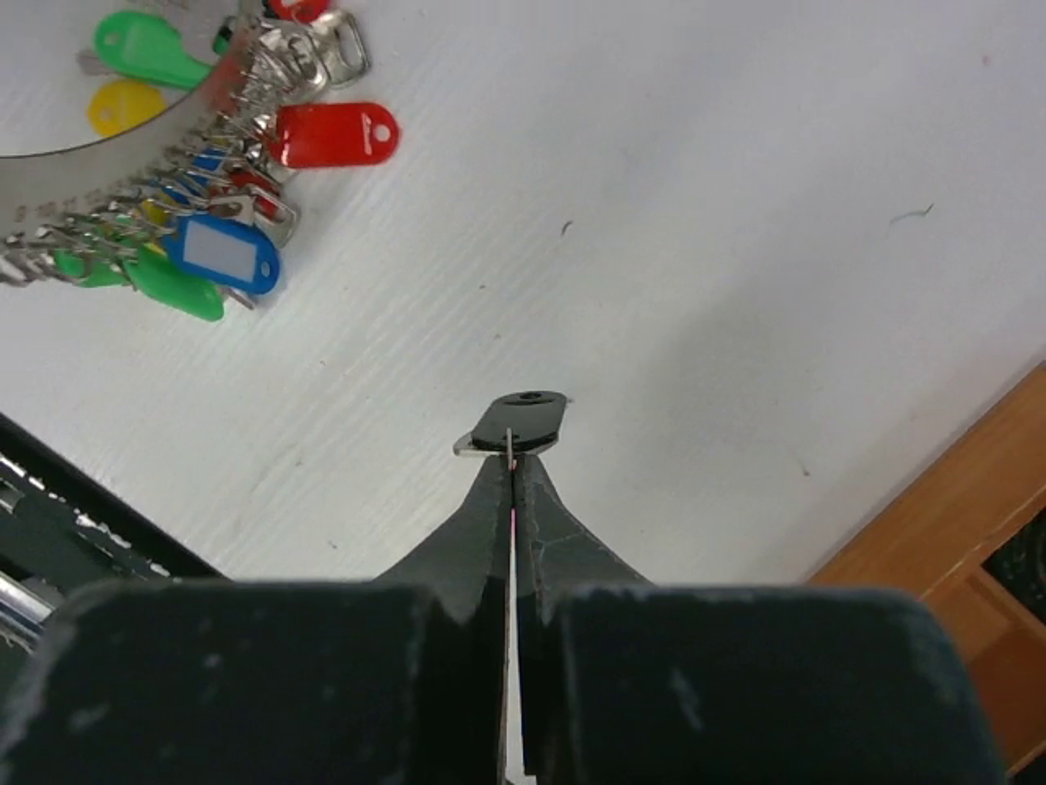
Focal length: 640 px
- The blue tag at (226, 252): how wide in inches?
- That'd be about 0.9 inches.
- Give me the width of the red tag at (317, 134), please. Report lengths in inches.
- Approximately 0.9 inches.
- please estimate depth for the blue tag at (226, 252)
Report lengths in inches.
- Its depth is about 8.8 inches.
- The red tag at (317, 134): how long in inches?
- 1.8 inches end to end.
